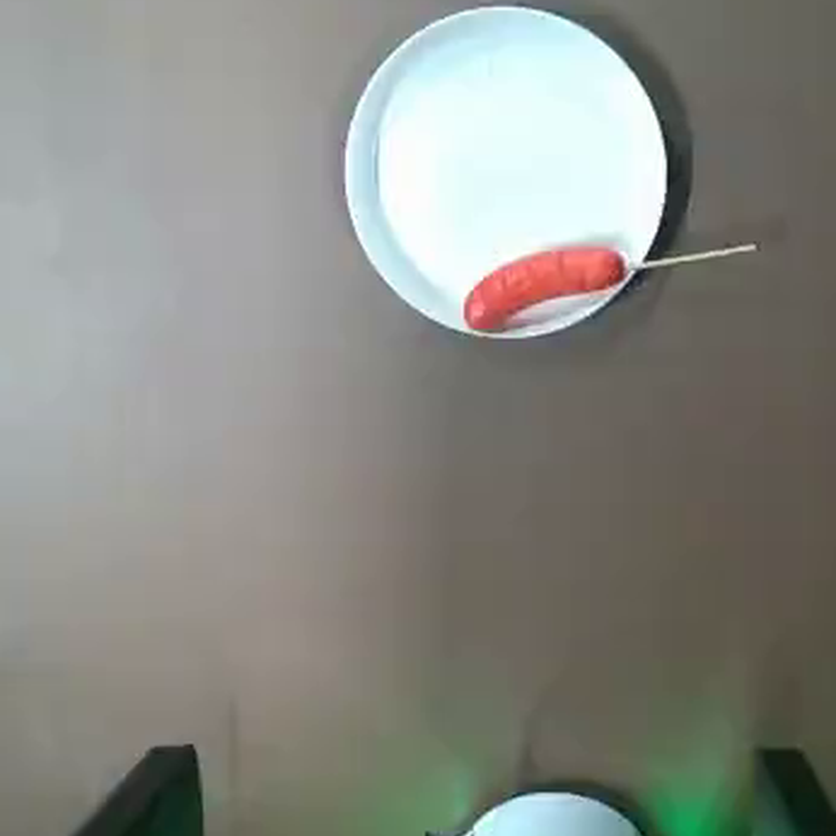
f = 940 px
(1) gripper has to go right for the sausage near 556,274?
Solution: yes
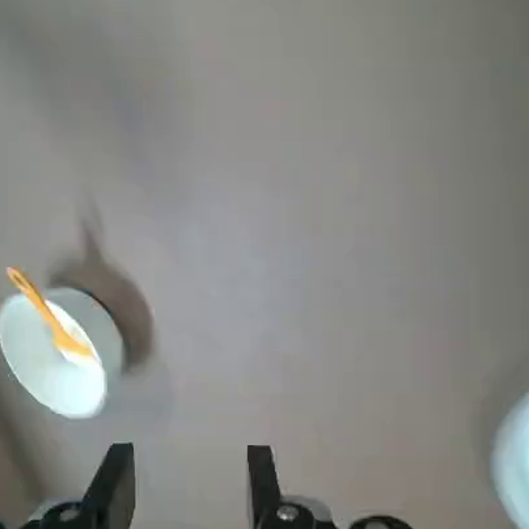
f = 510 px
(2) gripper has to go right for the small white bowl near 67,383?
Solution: no
